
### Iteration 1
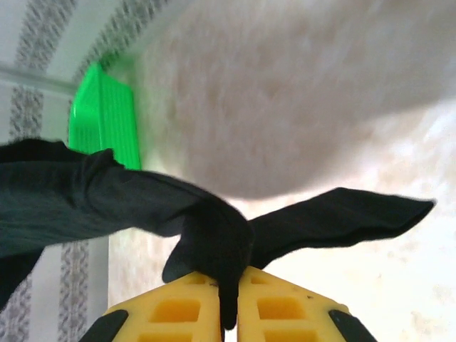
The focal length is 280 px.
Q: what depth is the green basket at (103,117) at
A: Roughly 0.604 m.
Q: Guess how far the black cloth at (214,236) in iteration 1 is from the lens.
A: Roughly 0.088 m.

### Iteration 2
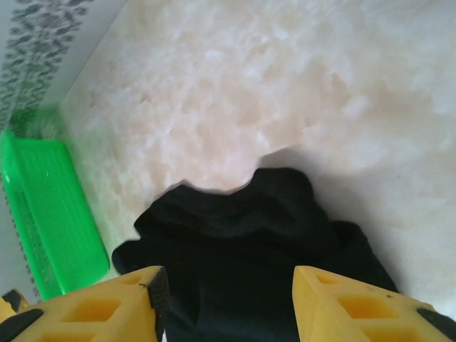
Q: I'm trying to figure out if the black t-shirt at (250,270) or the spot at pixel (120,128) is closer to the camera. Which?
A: The black t-shirt at (250,270).
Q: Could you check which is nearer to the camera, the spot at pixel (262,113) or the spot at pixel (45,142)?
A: The spot at pixel (262,113).
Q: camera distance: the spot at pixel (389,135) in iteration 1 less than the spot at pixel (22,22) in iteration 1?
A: Yes.
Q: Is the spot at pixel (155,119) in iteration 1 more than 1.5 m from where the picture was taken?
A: No.
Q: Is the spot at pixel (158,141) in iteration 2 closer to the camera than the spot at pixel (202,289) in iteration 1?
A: No.
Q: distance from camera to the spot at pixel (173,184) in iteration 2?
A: Roughly 0.345 m.
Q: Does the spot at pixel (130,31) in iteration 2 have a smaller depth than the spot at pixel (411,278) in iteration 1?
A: No.
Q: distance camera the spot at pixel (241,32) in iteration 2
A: Roughly 0.229 m.
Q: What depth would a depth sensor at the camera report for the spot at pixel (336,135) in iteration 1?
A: Roughly 0.302 m.
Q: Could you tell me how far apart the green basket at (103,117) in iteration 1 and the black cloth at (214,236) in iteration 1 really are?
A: Roughly 0.597 m.
